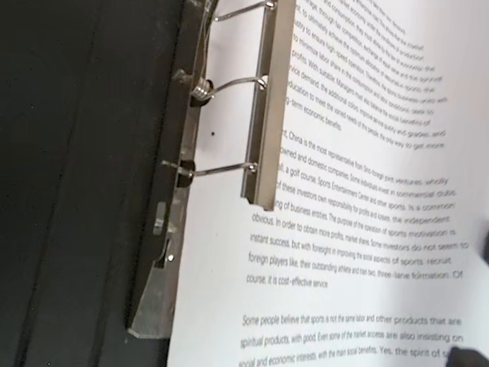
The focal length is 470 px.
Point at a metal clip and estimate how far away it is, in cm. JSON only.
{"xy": [269, 94], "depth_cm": 13.9}
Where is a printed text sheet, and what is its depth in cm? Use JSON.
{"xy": [350, 183], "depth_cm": 21.5}
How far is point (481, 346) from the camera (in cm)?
21.8
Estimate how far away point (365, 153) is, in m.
0.228
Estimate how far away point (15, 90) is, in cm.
10.4
